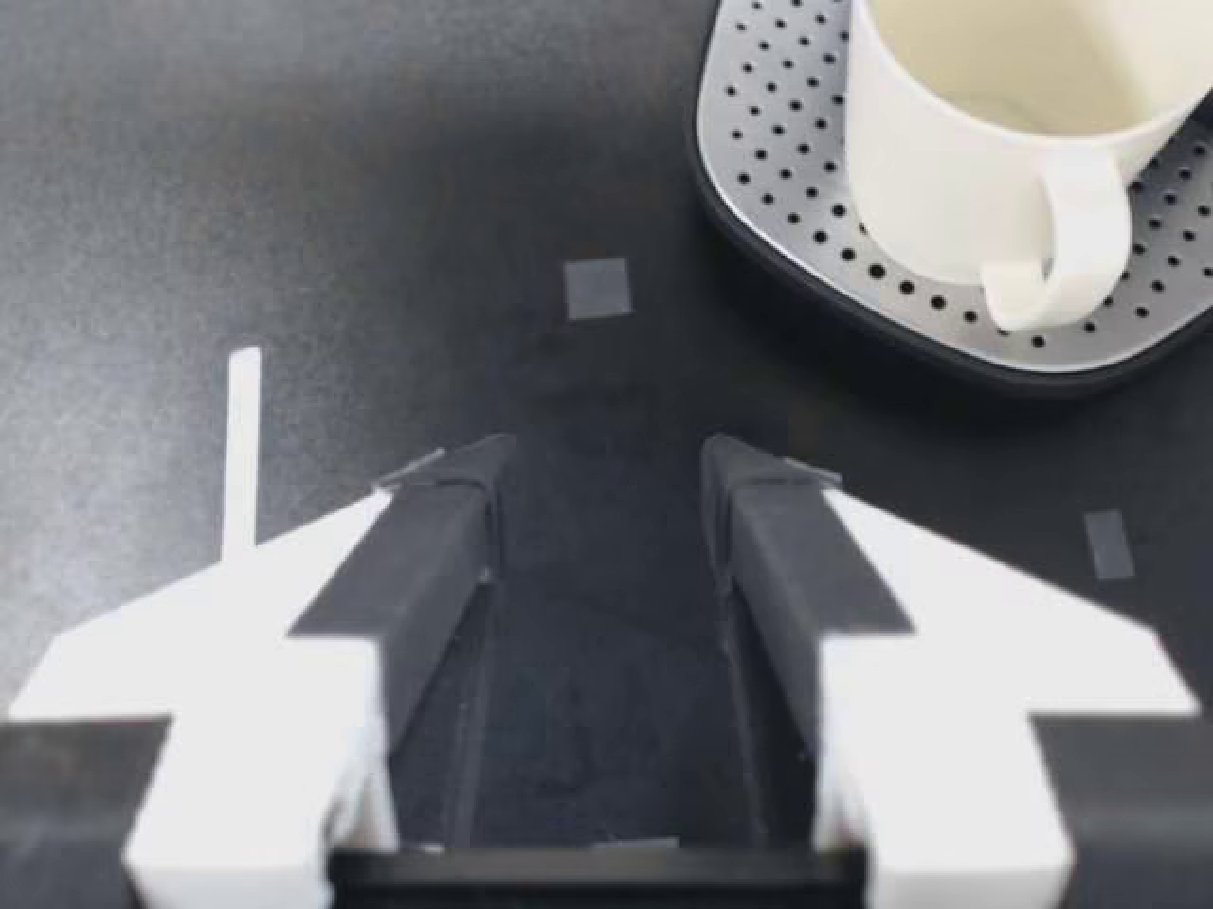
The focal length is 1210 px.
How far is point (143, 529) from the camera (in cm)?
35.0
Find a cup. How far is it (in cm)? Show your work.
Location: (1020, 103)
Edge pixels: (848, 165), (1143, 165)
Apparent size = 1143 - 848 = 295 px
Physical size ≈ 7.2 cm
Depth = focal length × physical size / apparent size = 1210 × 7.2 / 295 = 29.5 cm
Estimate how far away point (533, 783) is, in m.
0.321
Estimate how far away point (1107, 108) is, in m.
0.303
